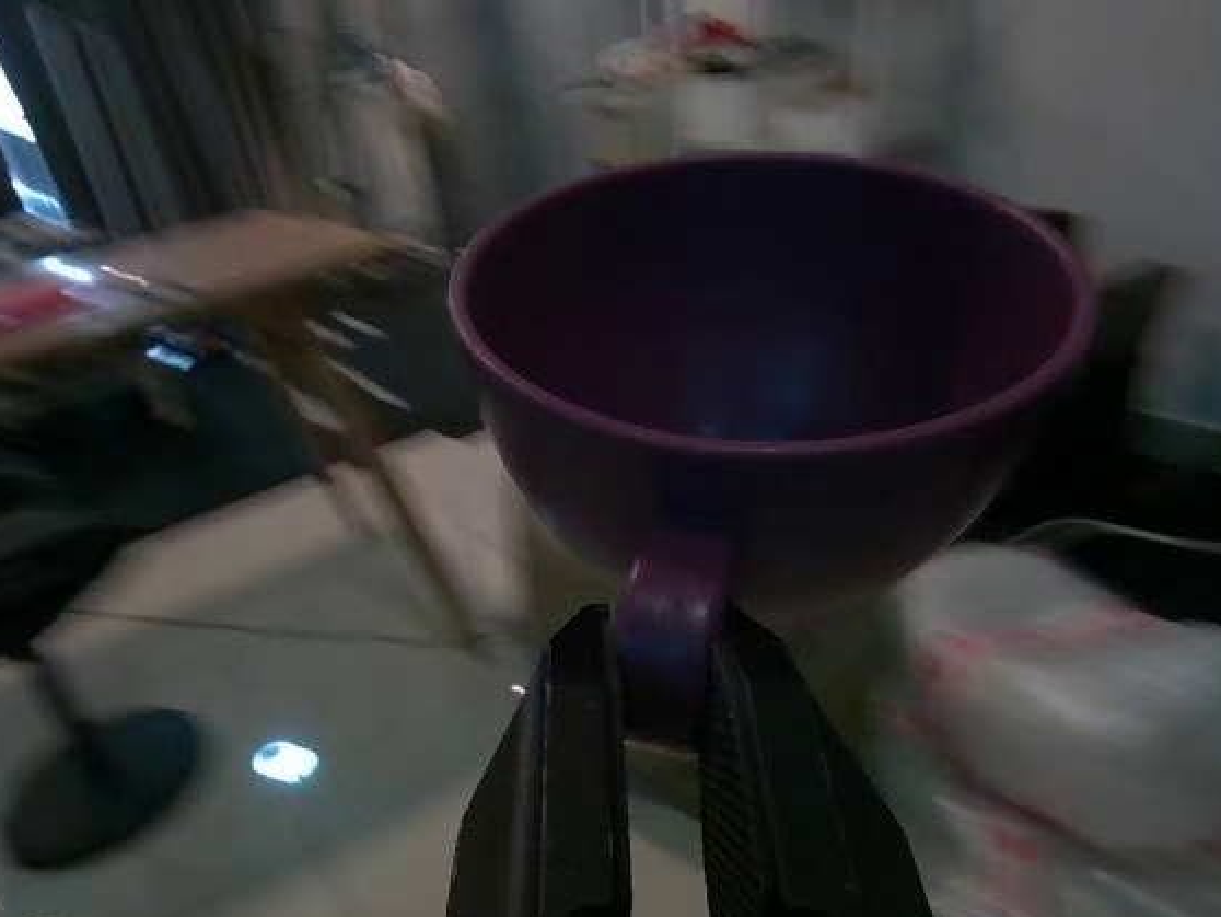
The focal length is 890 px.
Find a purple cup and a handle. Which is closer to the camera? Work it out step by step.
Purple cup: pixel (769, 370), depth ≈ 16.7 cm
Handle: pixel (670, 611), depth ≈ 9.5 cm
Compare the depths: 9.5 < 16.7
Closer to the camera: handle
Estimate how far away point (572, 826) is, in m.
0.076
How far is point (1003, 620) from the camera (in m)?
0.923
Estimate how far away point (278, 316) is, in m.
1.088
